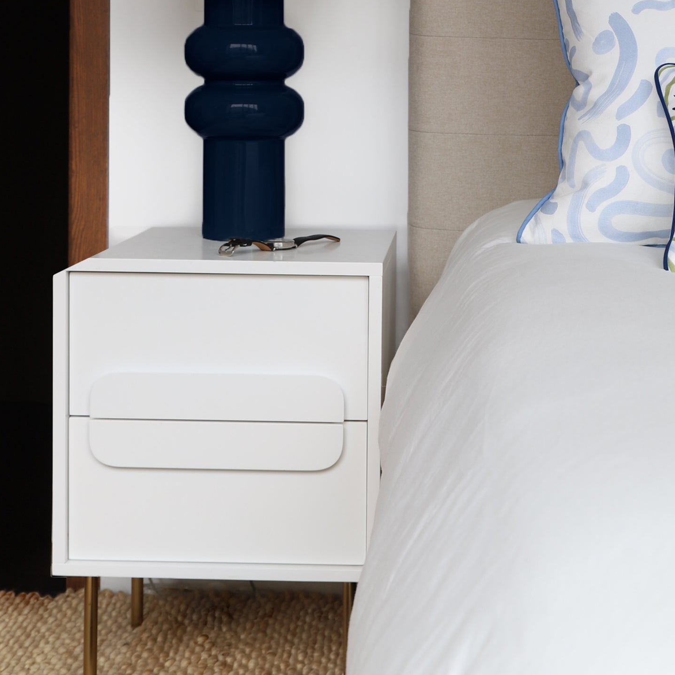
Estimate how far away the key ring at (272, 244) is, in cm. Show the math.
Edge pixels: (218, 248), (340, 238)
Physical span ≈ 18.4 cm
Span in the image = √((340 − 218)² + (248 − 238)²) = 122 px
Focal length ≈ 990 px
Distance = focal length × physical span / span in the image = 990 × 18.4 / 122 = 149.3 cm
